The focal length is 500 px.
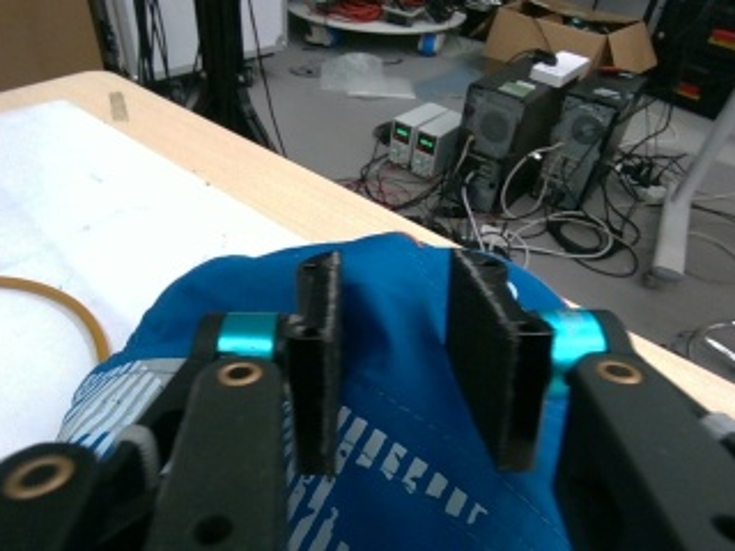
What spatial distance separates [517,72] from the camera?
4.609ft

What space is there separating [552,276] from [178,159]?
1.15 m

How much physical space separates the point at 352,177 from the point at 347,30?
59.42 inches

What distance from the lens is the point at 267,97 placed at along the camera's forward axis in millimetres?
2067

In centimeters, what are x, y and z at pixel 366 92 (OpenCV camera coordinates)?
(-0.7, -79.9, 218.2)

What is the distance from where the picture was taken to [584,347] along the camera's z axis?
79mm

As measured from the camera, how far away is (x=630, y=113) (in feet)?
4.81

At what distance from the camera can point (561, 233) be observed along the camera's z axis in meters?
1.47

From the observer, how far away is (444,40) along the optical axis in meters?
2.84

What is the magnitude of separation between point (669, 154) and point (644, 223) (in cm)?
52.8

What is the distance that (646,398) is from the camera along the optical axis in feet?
0.21

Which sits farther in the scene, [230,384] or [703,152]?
[703,152]

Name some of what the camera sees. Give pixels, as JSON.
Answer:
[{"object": "yellow wire stand", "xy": [5, 285]}]

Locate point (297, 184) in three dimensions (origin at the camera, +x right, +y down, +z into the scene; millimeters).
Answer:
(-52, -67, 366)

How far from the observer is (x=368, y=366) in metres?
0.12

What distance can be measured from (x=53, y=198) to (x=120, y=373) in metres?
0.23

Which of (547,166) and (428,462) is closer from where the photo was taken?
(428,462)

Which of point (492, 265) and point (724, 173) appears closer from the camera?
point (492, 265)
